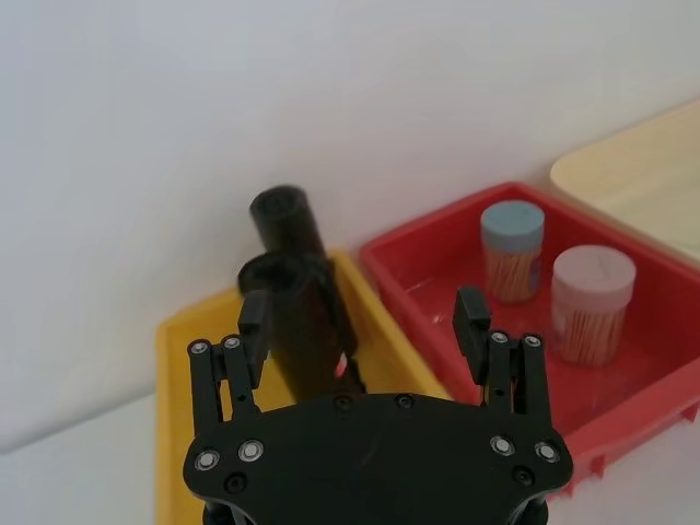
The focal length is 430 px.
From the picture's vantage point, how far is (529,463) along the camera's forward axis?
0.10 meters

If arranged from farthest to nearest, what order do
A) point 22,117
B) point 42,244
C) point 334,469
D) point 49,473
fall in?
point 49,473 → point 42,244 → point 22,117 → point 334,469

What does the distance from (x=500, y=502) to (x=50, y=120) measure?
316mm

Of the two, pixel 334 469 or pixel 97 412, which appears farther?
pixel 97 412

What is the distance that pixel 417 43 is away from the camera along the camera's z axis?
0.34m

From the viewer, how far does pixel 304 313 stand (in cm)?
22.7

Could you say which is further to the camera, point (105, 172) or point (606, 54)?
point (606, 54)

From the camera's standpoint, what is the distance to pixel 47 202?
0.958 feet

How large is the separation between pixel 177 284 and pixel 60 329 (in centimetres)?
9.7

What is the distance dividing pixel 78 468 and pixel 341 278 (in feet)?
0.91

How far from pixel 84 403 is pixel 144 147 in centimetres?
25.9

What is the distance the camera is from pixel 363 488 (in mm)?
95

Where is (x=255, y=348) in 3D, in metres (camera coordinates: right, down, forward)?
(-0.033, 0.030, 0.154)

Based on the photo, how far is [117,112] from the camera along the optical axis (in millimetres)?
280

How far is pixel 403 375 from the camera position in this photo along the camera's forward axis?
30.3cm

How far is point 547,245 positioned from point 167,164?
34.2cm

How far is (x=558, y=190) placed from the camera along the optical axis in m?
0.41

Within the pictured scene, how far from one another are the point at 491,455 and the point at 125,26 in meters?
0.30

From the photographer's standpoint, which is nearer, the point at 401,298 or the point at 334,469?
the point at 334,469

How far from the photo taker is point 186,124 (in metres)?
0.30

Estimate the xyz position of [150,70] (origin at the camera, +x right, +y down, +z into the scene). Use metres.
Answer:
(-0.129, -0.126, 0.277)

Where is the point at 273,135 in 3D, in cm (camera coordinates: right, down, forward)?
(-5.7, -9.8, 32.7)

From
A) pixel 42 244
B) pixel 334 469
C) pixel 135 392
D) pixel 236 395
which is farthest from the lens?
pixel 135 392
